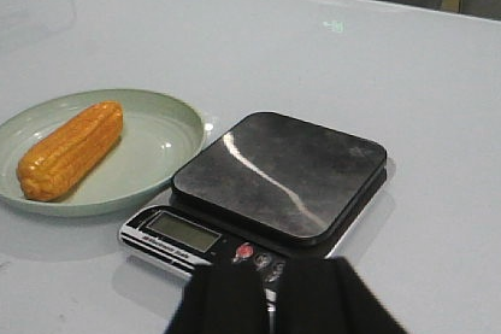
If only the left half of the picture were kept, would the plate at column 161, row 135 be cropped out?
no
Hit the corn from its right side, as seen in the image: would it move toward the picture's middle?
no
